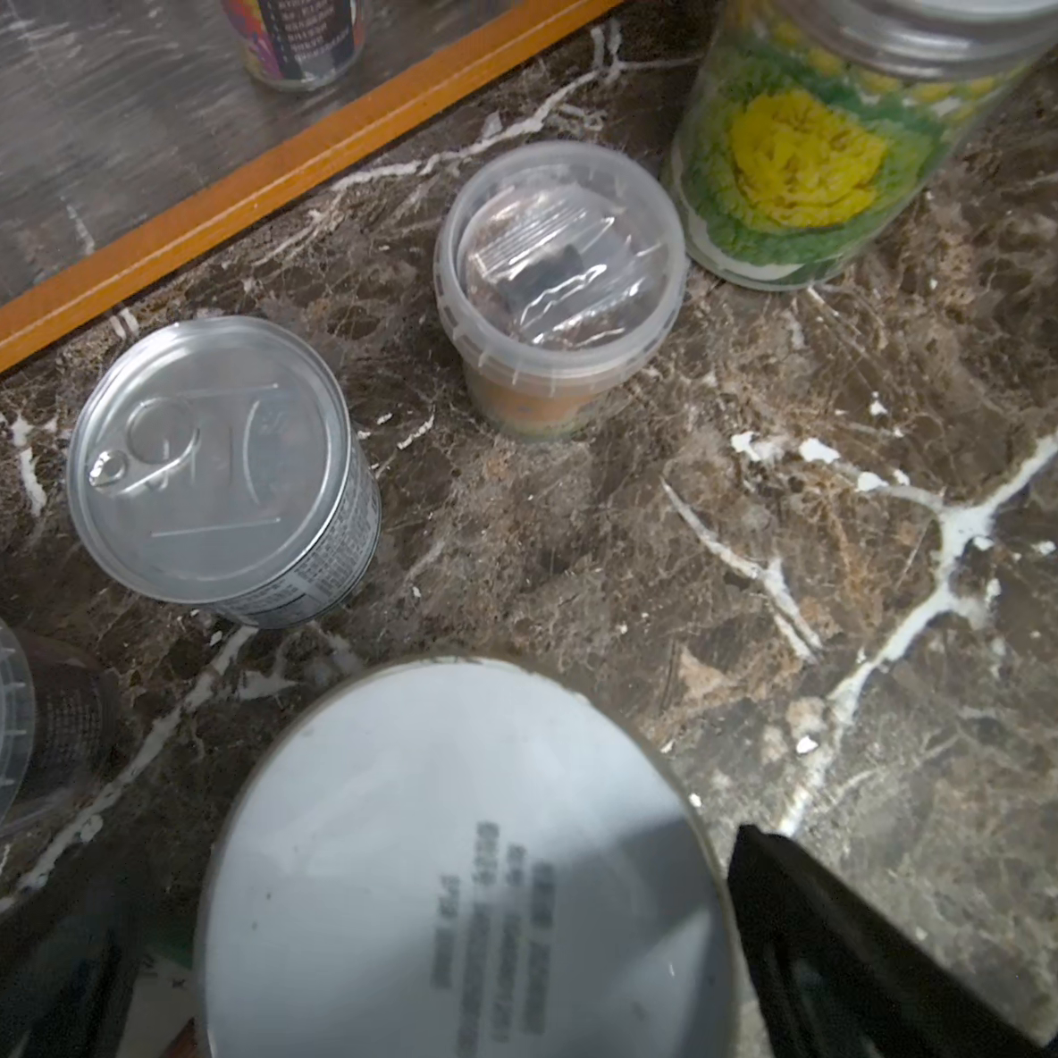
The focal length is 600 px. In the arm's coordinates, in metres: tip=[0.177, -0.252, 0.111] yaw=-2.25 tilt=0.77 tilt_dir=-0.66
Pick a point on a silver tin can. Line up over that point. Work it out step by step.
Silver tin can: pixel (222, 485)
Where the gripper would land: (443, 859)
Gap right in the picture ≈ -0.059 m
Gap up in the picture ≈ 0.075 m
Picture right, in the arm's axes = (cos(yaw), sin(yaw)) = (cos(-2.25), sin(-2.25)) = (-0.628, -0.778)
Picture up, in the arm's axes = (-sin(yaw), cos(yaw)) = (0.778, -0.628)
Move = gap right × picture right + gap up × picture up = -0.059 × (-0.628, -0.778) + 0.075 × (0.778, -0.628) = (0.095, -0.001) m
Goal = tip + move = (0.177, -0.252) + (0.095, -0.001) = (0.272, -0.253) m
Length of the move = √(0.095² + (-0.001)²) = 0.095 m
Lined up already (within 0.02 m)? 0.095 ≥ 0.02, so no
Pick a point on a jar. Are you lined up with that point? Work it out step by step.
Jar: pixel (842, 91)
Where the gripper would land: (443, 859)
Gap right in the picture ≈ 0.105 m
Gap up in the picture ≈ 0.167 m
Picture right, in the arm's axes = (cos(yaw), sin(yaw)) = (cos(-2.25), sin(-2.25)) = (-0.628, -0.778)
Picture up, in the arm's axes = (-sin(yaw), cos(yaw)) = (0.778, -0.628)
Move = gap right × picture right + gap up × picture up = 0.105 × (-0.628, -0.778) + 0.167 × (0.778, -0.628) = (0.064, -0.187) m
Goal = tip + move = (0.177, -0.252) + (0.064, -0.187) = (0.241, -0.439) m
Length of the move = √(0.064² + (-0.187)²) = 0.198 m
Lined up (within 0.02 m)? 0.198 ≥ 0.02, so no
